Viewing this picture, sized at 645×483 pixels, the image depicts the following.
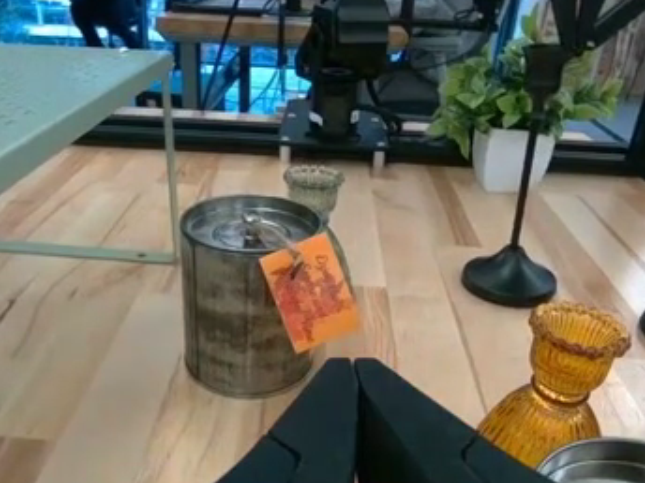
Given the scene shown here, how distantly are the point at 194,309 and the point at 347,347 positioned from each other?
0.109 meters

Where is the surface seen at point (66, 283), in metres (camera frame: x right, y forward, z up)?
(-0.185, 0.430, -0.031)

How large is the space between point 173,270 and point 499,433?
0.278m

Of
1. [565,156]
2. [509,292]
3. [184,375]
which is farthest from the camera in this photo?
[565,156]

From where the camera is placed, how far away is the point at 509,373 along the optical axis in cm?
36.7

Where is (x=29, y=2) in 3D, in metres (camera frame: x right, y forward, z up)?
(-1.829, 3.804, 1.483)

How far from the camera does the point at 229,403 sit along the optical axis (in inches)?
12.78

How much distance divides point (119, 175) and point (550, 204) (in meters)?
0.452

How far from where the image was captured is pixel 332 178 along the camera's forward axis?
40.7cm

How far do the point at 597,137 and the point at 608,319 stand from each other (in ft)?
1.946

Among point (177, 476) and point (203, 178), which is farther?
point (203, 178)

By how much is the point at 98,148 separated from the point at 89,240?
256 mm

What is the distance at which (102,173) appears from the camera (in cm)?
64.4

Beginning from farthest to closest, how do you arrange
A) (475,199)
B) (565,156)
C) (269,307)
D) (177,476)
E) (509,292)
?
(565,156) → (475,199) → (509,292) → (269,307) → (177,476)

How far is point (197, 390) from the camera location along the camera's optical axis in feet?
1.091

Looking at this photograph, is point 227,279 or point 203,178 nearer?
point 227,279

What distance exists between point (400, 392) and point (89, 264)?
16.39 inches

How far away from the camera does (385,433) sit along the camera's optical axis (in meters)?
0.078

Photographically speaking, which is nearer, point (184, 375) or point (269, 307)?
point (269, 307)

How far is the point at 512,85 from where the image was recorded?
602 mm

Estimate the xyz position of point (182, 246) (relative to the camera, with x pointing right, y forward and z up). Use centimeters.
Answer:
(-7.2, 31.0, -0.3)

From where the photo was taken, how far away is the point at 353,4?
63.2cm

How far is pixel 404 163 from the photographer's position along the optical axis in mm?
729
